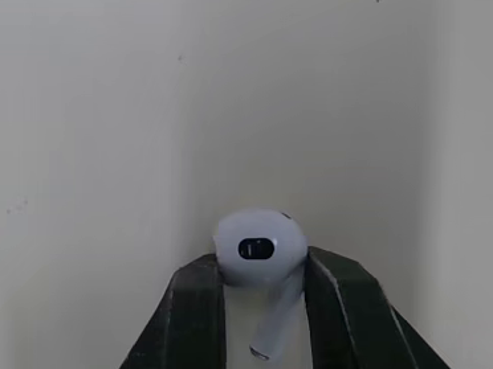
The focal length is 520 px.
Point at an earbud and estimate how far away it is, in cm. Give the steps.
Location: (261, 246)
Opposite edges: (247, 211), (290, 327)
Apparent span = √((290 - 247)² + (327 - 211)²) = 124 px
True span ≈ 2.4 cm
Depth = focal length × true span / apparent span = 520 × 2.4 / 124 = 10.1 cm
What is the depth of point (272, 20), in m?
0.094
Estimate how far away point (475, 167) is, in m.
0.103
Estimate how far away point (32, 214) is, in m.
0.101
